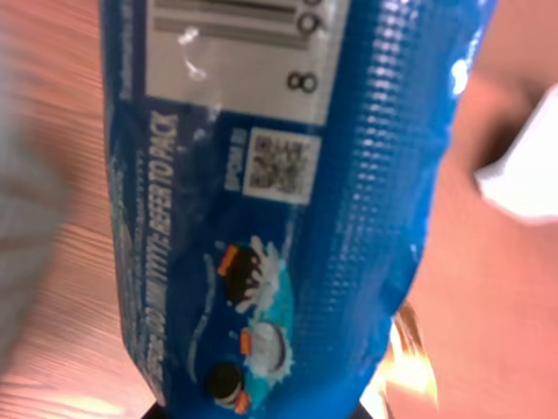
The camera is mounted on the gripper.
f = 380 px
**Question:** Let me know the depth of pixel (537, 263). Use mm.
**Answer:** Around 532 millimeters.

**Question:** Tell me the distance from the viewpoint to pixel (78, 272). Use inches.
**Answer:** Around 15.3 inches.

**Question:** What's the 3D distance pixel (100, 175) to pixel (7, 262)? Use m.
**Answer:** Around 0.125 meters.

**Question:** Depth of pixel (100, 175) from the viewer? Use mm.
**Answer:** Around 402 millimeters.

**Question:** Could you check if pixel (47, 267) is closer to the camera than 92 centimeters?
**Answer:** Yes.

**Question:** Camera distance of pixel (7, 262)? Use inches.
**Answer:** Around 13.6 inches.

